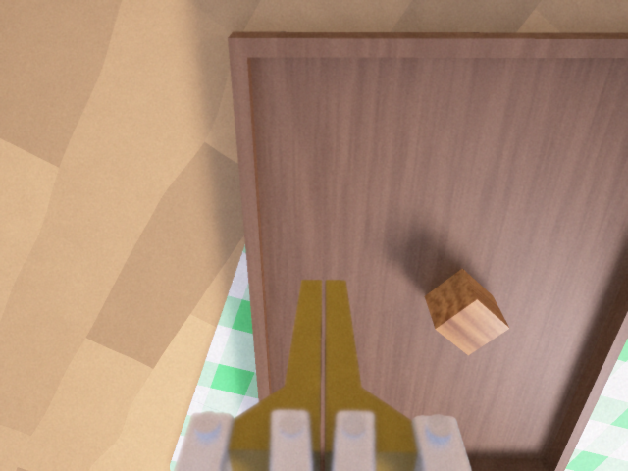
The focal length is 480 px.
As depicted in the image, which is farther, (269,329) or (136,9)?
(269,329)

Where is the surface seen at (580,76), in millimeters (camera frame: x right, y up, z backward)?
(109, 65, -196)

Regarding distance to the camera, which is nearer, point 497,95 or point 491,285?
point 497,95

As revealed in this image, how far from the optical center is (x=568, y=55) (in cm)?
18.1

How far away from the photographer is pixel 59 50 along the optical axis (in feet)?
0.63

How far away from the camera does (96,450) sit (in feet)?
1.08

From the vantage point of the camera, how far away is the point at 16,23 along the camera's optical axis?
186 mm

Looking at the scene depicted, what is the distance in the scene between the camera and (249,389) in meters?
0.30

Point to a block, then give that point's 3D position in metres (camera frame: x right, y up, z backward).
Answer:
[465, 312], at (0.073, -0.037, -0.229)

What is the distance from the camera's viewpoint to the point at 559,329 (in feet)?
0.88

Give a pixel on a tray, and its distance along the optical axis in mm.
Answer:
[440, 206], 227 mm

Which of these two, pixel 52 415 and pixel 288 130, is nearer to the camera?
pixel 288 130

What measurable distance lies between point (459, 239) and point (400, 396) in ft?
0.38

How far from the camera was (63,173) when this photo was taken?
0.720ft

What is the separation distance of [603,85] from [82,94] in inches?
8.56

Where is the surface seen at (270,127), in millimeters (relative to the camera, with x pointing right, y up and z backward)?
(-19, 47, -205)

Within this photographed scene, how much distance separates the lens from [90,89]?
20.0 centimetres

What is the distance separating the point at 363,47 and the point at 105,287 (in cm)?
17.9

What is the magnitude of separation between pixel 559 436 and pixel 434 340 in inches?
4.97
